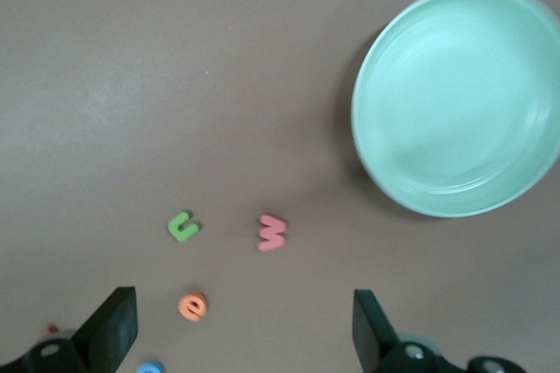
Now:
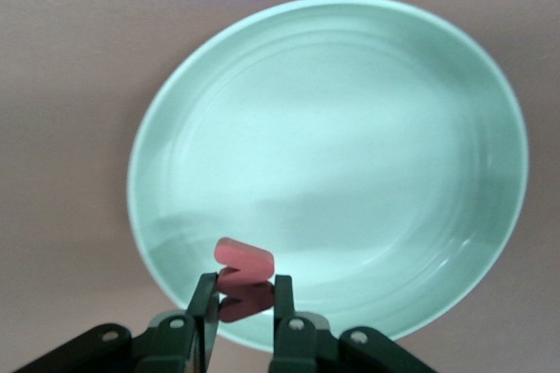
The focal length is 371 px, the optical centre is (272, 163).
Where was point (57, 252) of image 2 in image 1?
[304, 194]
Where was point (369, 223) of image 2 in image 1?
[486, 119]
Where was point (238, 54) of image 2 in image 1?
[390, 39]
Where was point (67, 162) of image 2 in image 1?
[304, 132]
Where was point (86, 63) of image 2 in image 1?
[308, 71]
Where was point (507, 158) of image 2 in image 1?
[556, 47]
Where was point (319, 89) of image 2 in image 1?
[433, 46]
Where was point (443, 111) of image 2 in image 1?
[507, 36]
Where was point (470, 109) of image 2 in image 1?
[523, 28]
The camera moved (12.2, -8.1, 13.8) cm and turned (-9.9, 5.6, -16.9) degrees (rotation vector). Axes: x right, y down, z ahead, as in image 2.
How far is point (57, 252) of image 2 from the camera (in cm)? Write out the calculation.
Match in image 1: (304, 194)
Lens distortion: small
Without the rotation = (304, 194) rotated by (9.9, -5.6, 16.9) degrees = (267, 133)
Shift in x = 267 − 57 = 210 px
Pixels from centre = 267 − 272 = -5 px
Depth = (focal length × move right − pixels from centre × move ahead) ÷ shift = (371 × 12.2 − (-5) × 13.8) ÷ 210 = (4526.2 − (-69)) ÷ 210 = 4595.2 ÷ 210 = 21.9 cm
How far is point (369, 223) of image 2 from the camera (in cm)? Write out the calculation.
Match in image 1: (486, 119)
Lens distortion: small
Without the rotation = (486, 119) rotated by (9.9, -5.6, 16.9) degrees = (457, 115)
Shift in y = 115 − 223 = -108 px
Pixels from centre = 115 − 163 = -48 px
Depth = (focal length × move down − pixels from centre × move ahead) ÷ shift = (371 × (-8.1) − (-48) × 13.8) ÷ (-108) = (-3005.1 − (-662.4)) ÷ (-108) = -2342.7 ÷ (-108) = 21.7 cm
